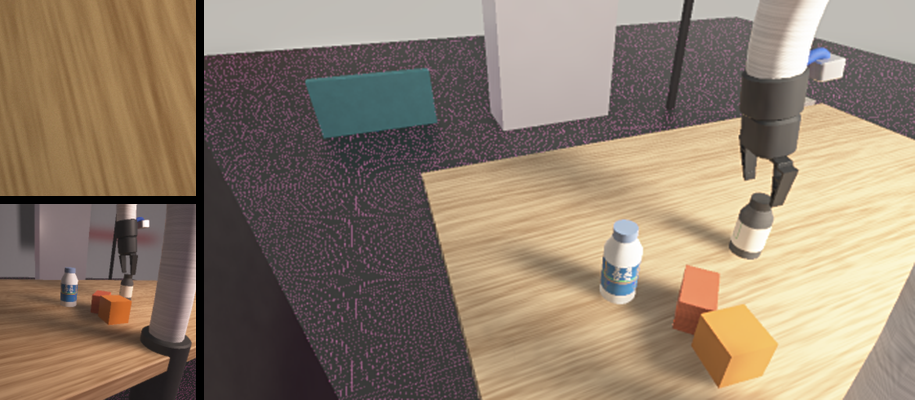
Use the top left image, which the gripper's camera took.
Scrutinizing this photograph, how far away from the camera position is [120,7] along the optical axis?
0.278 metres

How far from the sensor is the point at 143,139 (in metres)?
0.251

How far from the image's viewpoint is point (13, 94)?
0.910 ft

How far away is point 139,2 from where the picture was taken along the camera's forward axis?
0.907 feet

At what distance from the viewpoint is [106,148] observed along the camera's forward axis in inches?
10.02

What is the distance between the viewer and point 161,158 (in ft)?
0.803
